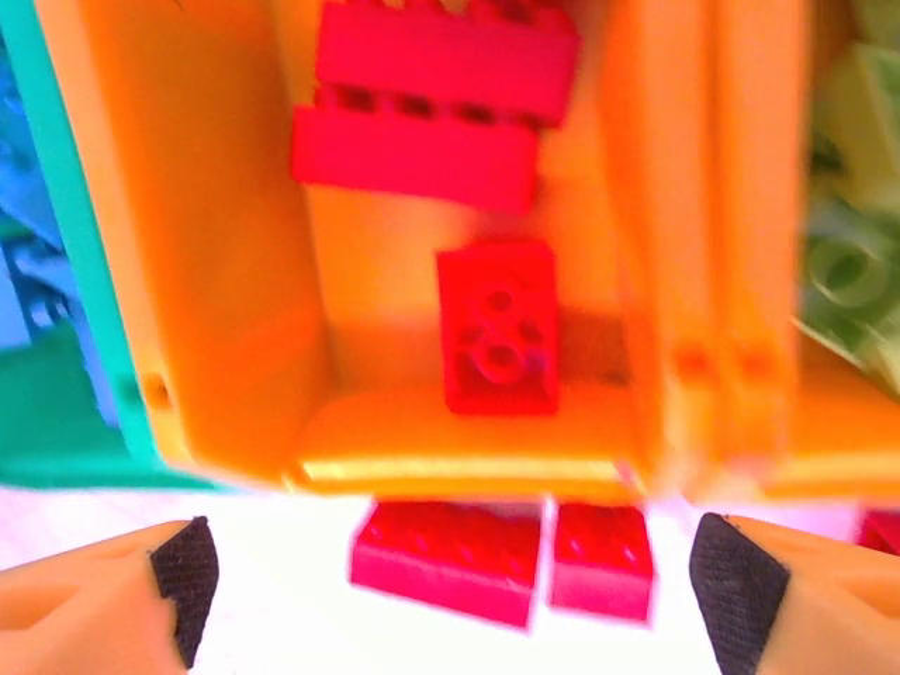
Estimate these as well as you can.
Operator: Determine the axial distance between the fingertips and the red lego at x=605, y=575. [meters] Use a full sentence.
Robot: The approach-axis offset between the TCP and the red lego at x=605, y=575 is 0.050 m.
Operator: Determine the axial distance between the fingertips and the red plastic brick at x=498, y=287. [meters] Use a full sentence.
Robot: The approach-axis offset between the TCP and the red plastic brick at x=498, y=287 is 0.078 m.
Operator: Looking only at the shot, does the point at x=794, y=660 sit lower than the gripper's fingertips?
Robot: Yes.
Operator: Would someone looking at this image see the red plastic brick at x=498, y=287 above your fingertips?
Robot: Yes.
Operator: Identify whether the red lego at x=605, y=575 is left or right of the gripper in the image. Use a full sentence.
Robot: To center on the red lego at x=605, y=575, the arm must translate right.
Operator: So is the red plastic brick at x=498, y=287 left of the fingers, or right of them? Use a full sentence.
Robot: Horizontally, the red plastic brick at x=498, y=287 is offset from the gripper to the right.
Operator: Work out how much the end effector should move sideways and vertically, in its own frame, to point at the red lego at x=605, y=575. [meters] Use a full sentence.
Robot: The alignment correction needed for the red lego at x=605, y=575 in gripper coordinates is 0.047 m right and 0.066 m down.
